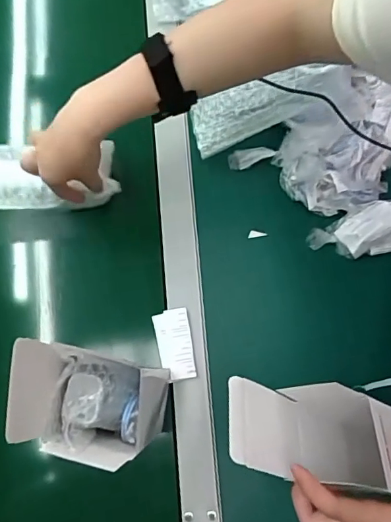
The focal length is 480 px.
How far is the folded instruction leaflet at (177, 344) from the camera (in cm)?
54.8
